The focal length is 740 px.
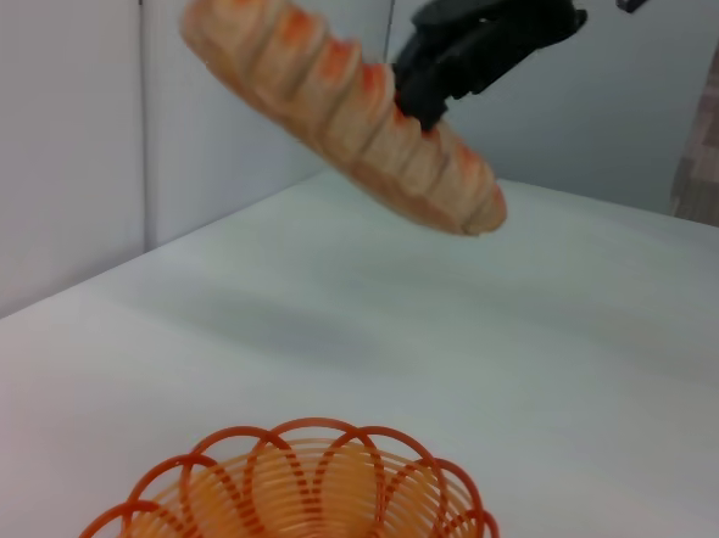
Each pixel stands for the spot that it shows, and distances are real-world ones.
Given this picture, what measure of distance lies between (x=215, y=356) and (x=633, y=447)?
0.794 ft

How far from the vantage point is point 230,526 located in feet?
0.97

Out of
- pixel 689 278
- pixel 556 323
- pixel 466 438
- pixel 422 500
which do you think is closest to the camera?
pixel 422 500

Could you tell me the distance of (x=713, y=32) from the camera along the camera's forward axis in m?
0.76

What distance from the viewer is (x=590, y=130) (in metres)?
0.82

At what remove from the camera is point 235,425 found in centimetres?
38.5

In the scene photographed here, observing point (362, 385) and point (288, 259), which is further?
point (288, 259)

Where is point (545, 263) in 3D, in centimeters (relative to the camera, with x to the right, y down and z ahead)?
(15.7, -0.5, 63.2)

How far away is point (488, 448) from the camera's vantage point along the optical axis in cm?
39.0

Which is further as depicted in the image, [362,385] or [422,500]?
[362,385]

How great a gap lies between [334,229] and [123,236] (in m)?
0.19

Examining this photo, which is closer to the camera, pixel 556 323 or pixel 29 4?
pixel 29 4

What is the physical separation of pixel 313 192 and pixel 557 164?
296mm

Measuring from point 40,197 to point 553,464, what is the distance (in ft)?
1.11

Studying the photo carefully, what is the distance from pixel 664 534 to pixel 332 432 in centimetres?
16.4

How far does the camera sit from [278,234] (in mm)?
627

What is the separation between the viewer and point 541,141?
0.84 m

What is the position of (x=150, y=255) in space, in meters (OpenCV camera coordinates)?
(-0.157, -0.011, 0.560)

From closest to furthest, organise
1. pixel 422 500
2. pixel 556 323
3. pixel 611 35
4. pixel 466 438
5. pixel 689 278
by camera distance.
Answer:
pixel 422 500 < pixel 466 438 < pixel 556 323 < pixel 689 278 < pixel 611 35

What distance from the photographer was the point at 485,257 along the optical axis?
24.77 inches

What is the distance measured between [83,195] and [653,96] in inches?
23.32

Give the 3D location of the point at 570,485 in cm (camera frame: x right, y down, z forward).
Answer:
(10.5, 10.8, 37.2)

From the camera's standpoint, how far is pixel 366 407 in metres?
0.41
